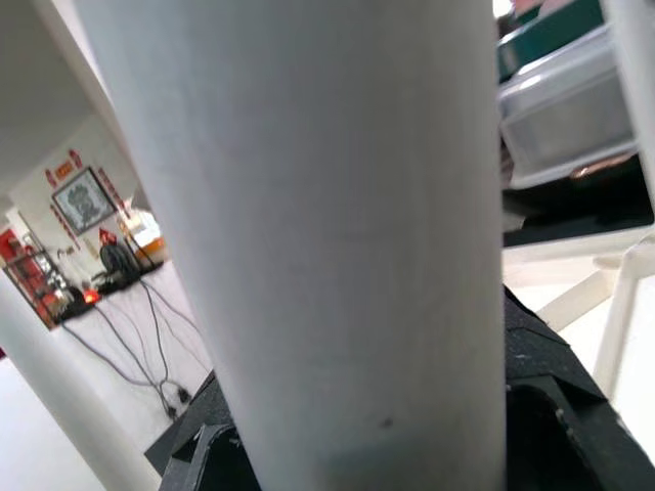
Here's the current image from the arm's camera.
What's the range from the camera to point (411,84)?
About 44 millimetres
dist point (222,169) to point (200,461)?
About 43 millimetres
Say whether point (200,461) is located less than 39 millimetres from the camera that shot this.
Nope
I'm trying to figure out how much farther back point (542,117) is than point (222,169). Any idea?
About 513 millimetres
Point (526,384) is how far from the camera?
About 63 millimetres
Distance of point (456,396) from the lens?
About 58 millimetres
